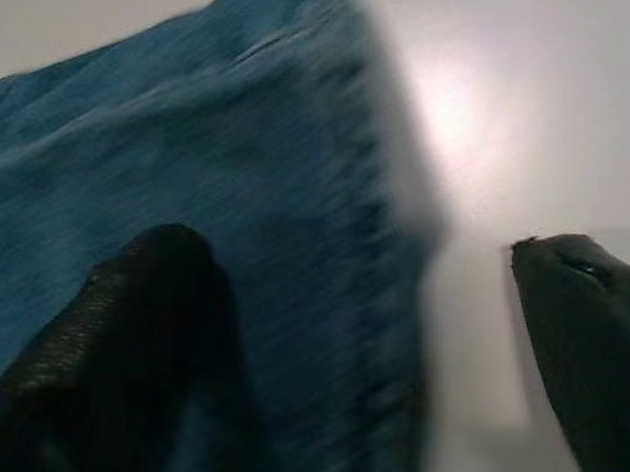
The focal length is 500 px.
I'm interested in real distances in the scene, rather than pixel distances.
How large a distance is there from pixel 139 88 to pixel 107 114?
0.010 metres

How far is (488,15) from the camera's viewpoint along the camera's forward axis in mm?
129

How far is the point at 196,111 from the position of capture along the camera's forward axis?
10.8 cm

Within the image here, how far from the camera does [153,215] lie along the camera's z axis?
0.109 metres

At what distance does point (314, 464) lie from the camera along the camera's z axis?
8.5 cm

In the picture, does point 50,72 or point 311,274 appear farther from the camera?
point 50,72

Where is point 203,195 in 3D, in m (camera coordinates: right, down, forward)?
(-0.023, -0.009, 0.105)

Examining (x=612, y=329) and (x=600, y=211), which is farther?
(x=600, y=211)

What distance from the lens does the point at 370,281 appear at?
0.304ft

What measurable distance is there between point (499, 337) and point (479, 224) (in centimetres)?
2.5

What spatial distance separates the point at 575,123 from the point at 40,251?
0.421ft

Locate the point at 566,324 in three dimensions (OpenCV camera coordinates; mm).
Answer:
(40, 14, 79)

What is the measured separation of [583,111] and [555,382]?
62 mm

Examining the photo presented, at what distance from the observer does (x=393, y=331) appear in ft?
0.301

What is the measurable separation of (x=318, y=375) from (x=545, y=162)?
69 mm

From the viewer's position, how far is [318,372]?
0.288ft

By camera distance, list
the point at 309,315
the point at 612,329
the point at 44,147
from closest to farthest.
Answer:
the point at 612,329 → the point at 309,315 → the point at 44,147

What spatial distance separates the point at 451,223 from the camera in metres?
0.110

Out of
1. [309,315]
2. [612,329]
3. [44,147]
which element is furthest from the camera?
[44,147]

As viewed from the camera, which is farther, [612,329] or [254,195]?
[254,195]

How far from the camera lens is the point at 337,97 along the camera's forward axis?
105 millimetres

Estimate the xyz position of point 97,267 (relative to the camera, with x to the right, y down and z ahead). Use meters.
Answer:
(-0.034, 0.005, 0.078)

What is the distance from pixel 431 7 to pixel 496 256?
2.98 inches
